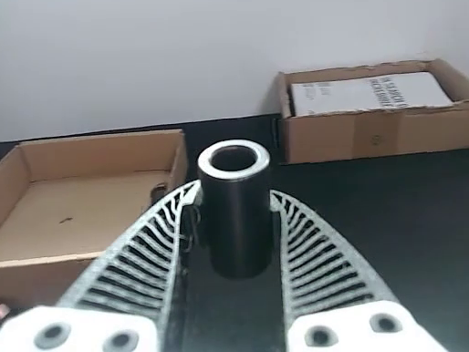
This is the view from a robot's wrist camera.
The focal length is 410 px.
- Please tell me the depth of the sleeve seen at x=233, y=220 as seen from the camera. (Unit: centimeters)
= 11.5
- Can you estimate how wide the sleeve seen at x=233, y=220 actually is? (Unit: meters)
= 0.022
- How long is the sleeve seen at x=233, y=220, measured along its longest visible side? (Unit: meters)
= 0.042
